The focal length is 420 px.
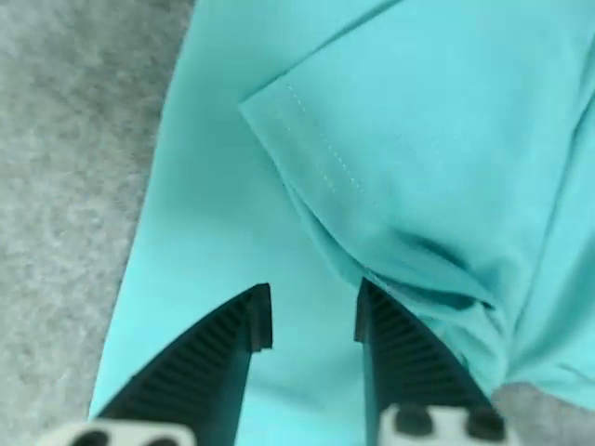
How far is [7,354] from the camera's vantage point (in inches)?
7.25

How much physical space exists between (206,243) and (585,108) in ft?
0.45

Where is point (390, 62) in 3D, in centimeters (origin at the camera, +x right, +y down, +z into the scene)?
(3.1, -5.2, 13.6)

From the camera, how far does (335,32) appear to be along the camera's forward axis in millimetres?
135

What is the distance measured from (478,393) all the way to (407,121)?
0.09 metres

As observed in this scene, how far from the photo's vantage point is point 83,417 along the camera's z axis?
189 millimetres

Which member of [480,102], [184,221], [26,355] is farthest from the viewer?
[26,355]

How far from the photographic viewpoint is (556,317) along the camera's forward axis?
0.15 m

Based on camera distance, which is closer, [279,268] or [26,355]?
[279,268]

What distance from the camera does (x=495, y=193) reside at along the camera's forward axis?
0.14 metres

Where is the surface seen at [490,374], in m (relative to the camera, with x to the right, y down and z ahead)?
(0.067, 0.053, 0.146)

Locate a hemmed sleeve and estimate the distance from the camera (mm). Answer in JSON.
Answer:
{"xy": [316, 150], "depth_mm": 146}

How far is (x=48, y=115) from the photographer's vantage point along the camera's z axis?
153mm

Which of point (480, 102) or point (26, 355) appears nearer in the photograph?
point (480, 102)

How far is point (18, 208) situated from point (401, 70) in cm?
15.2

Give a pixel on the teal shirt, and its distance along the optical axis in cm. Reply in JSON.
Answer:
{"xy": [418, 139], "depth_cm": 14.1}

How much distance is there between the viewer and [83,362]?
0.18 m

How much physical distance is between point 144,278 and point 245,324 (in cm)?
6.9

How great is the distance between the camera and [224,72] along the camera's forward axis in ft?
0.47
